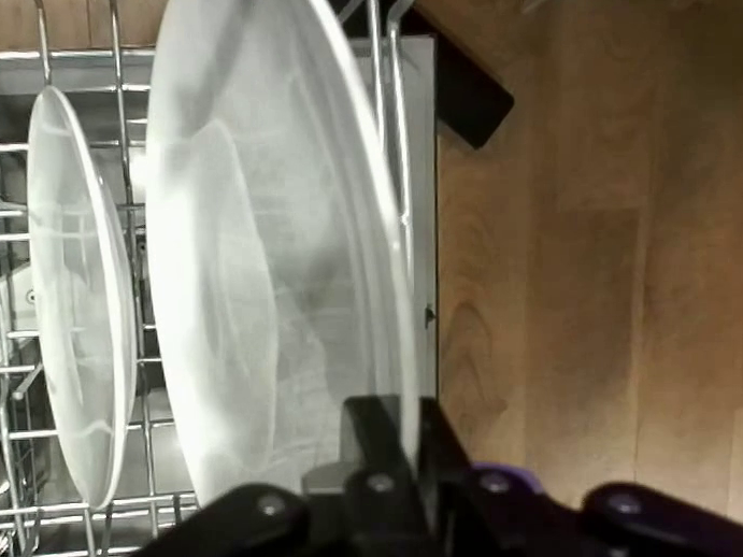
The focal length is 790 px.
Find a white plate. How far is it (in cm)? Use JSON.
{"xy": [85, 304], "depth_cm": 42.3}
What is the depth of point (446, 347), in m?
1.124
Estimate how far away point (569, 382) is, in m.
1.144
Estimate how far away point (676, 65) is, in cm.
105.8
